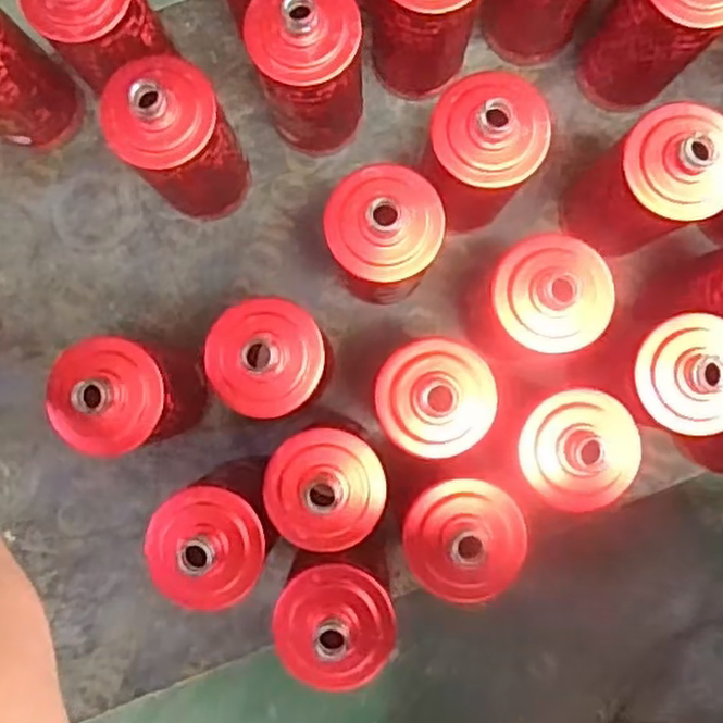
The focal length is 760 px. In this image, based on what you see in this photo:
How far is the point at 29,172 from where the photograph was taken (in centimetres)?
71.3

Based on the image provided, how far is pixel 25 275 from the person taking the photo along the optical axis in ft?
2.374

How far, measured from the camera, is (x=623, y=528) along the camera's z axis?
81.5 centimetres

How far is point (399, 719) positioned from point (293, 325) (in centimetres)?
51.8

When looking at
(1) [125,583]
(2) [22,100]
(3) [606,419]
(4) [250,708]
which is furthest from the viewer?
(4) [250,708]

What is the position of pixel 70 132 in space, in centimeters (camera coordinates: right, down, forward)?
(-28.3, -22.3, 71.6)

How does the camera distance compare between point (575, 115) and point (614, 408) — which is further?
point (575, 115)

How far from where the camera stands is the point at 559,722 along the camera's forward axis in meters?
0.821

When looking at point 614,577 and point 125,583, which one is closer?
point 125,583

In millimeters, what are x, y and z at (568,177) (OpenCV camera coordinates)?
(195, -174, 714)

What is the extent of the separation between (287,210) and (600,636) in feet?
1.820

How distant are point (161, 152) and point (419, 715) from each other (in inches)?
25.42

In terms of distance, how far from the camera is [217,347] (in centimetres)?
54.0

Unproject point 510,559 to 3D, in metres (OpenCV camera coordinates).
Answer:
(0.103, 0.137, 0.534)

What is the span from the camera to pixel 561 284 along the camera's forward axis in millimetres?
514

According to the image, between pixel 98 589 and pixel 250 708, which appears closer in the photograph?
pixel 98 589

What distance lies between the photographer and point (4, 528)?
0.718 m

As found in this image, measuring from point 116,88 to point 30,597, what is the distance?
0.381 metres

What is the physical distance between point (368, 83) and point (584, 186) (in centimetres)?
22.8

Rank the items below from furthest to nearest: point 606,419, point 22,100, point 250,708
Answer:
point 250,708
point 22,100
point 606,419

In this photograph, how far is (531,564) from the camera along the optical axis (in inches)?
32.23

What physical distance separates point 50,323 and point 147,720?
433 mm

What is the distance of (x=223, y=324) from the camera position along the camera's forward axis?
539 mm
